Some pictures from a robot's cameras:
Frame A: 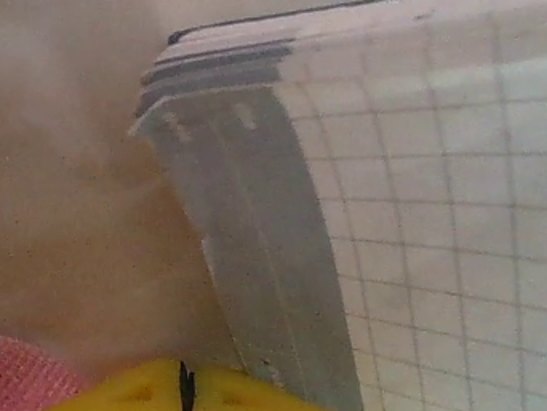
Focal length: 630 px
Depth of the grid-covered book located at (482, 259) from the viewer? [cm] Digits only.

7.3

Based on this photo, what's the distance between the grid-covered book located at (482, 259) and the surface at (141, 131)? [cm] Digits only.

4.1

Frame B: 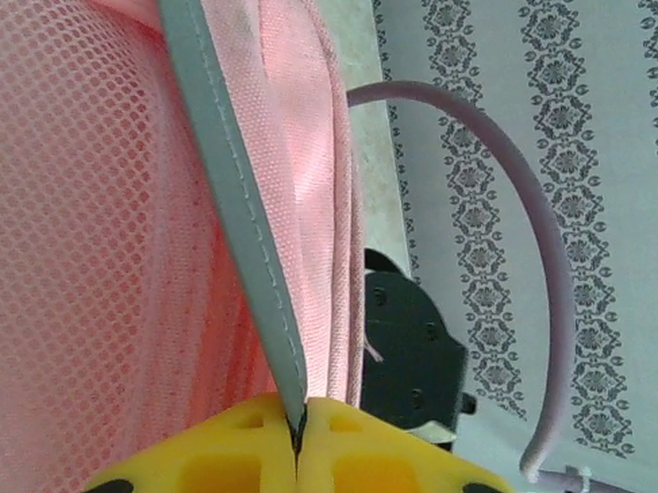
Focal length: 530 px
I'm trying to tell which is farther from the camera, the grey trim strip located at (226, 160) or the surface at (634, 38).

surface at (634, 38)

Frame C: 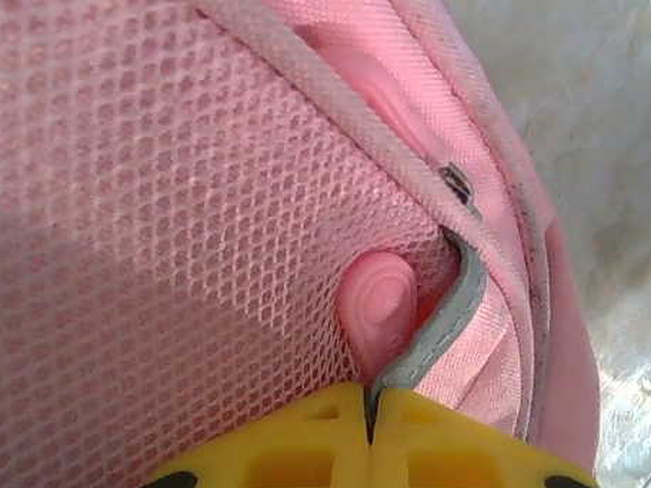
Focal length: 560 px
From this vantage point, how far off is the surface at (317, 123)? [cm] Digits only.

7.9

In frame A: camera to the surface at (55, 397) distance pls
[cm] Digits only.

8.7

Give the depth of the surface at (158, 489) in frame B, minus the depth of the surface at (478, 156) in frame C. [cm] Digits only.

-4.8

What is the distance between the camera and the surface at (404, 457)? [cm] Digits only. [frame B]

7.3

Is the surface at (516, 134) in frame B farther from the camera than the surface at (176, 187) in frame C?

yes

